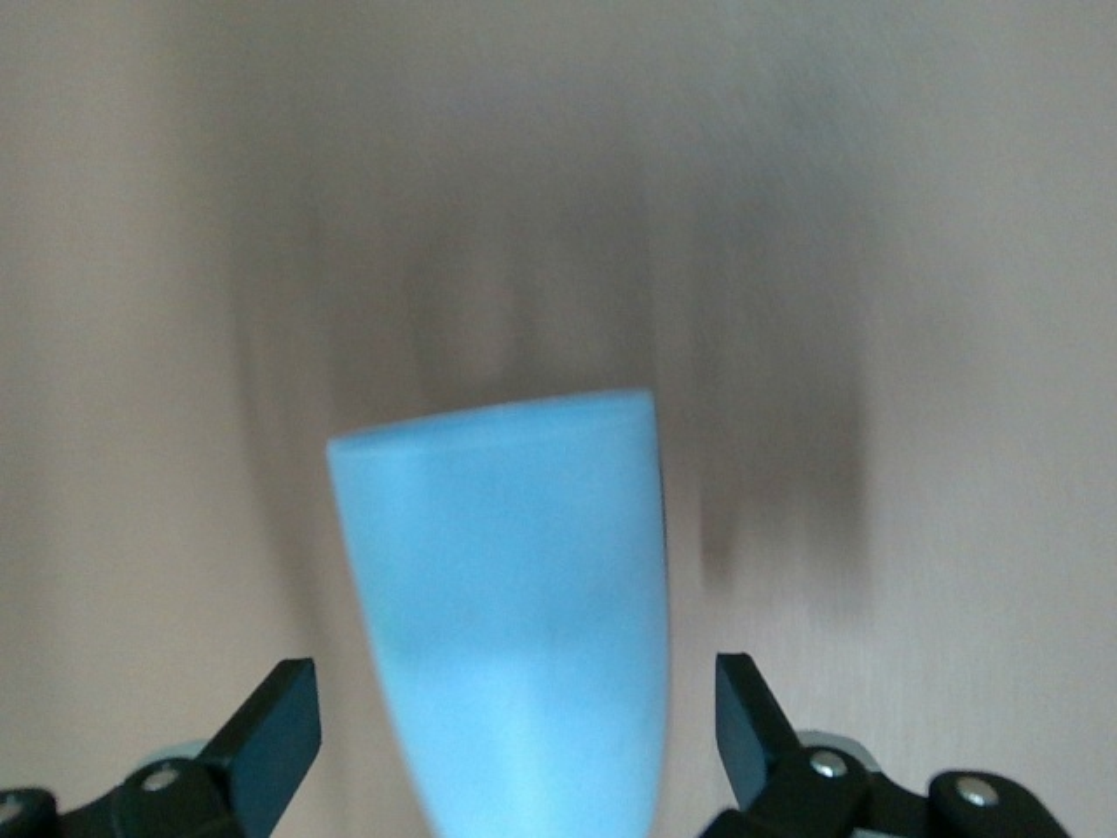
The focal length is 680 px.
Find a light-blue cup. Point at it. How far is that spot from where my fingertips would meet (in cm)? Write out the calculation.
Where the fingertips would meet: pixel (518, 667), depth ≈ 16.4 cm
Light-blue cup: pixel (501, 528), depth ≈ 14.9 cm
Forward = object depth - fingertip depth = 14.9 - 16.4 = -1.5 cm
Right of the fingertips ≈ -0.3 cm
Down from the fingertips ≈ -3.6 cm
Distance = sqrt(forward^2 + right^2 + down^2) = sqrt((-1.5)^2 + (-0.3)^2 + (-3.6)^2) = 3.9 cm
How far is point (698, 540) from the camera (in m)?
0.183
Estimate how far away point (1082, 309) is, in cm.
15.8
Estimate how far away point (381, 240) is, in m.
0.207
